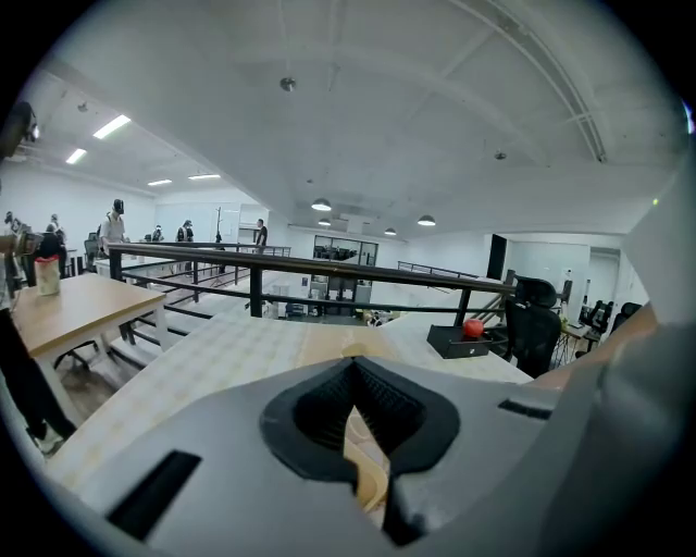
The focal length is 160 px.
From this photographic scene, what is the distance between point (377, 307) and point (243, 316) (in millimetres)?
736

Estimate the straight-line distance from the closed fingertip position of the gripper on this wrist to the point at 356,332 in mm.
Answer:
605

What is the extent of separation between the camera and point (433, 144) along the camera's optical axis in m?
2.431

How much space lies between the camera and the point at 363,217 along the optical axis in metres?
6.185

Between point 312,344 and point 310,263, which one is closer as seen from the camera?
point 312,344

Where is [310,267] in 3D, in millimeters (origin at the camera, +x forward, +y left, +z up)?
(859, 209, 49)

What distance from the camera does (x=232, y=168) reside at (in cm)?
213.3

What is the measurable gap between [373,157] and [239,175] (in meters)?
2.771

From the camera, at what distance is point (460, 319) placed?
1.088m

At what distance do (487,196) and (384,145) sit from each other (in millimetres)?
2936

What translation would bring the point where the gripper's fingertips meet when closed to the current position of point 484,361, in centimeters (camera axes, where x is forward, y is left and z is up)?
(39.0, -52.5, -28.6)

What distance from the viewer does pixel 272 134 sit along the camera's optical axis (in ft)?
7.591

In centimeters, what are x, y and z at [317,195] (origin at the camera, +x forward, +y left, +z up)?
(501.4, 107.4, 265.7)

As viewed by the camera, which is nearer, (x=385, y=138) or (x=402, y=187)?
(x=385, y=138)

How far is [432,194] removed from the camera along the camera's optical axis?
13.488ft

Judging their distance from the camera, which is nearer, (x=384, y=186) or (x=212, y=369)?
(x=212, y=369)

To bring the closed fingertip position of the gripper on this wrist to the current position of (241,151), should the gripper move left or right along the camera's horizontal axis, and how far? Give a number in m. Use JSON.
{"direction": "left", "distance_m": 1.815}

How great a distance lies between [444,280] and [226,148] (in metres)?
3.247

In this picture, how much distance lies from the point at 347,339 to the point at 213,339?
477 mm

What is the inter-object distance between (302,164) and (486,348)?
4.533 m

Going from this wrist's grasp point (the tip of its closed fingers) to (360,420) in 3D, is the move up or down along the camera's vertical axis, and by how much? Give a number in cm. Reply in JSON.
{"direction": "down", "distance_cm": 24.6}

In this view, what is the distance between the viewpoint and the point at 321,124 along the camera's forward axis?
2.288 m

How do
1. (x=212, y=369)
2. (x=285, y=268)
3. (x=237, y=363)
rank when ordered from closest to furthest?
(x=212, y=369) < (x=237, y=363) < (x=285, y=268)

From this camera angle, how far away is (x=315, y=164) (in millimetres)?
3483

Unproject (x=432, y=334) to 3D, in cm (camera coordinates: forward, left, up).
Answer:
(65.0, -35.9, -25.4)

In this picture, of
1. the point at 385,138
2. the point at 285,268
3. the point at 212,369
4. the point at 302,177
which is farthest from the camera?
the point at 302,177

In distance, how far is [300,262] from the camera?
854mm
